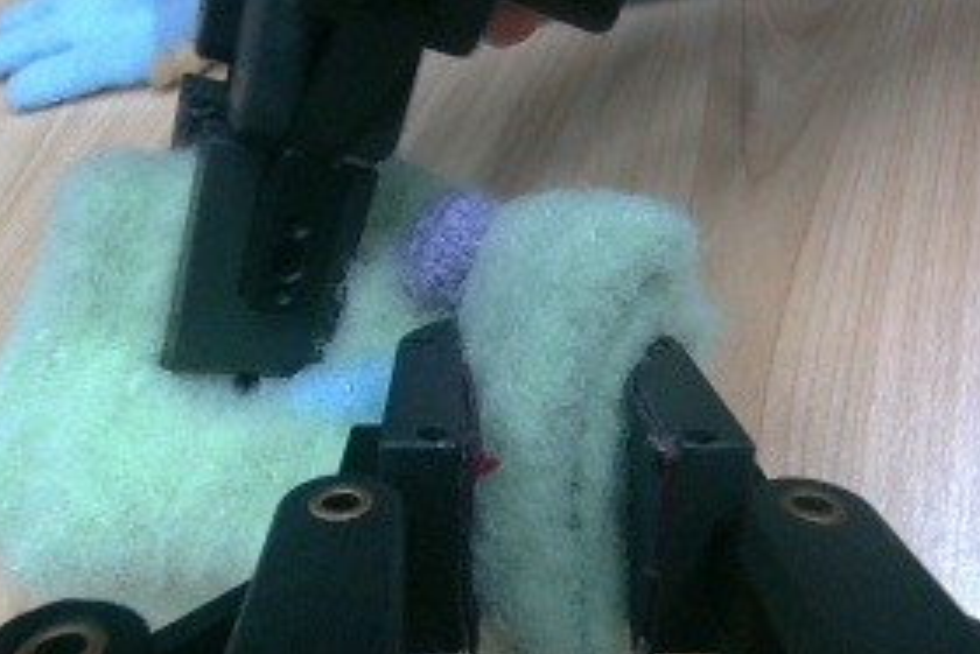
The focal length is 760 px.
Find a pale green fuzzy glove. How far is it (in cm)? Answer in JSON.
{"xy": [558, 396], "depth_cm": 8.0}
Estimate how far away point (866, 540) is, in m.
0.064
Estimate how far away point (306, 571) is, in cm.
6.1
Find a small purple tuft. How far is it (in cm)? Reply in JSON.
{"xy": [446, 243], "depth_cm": 10.0}
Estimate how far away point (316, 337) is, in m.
0.101
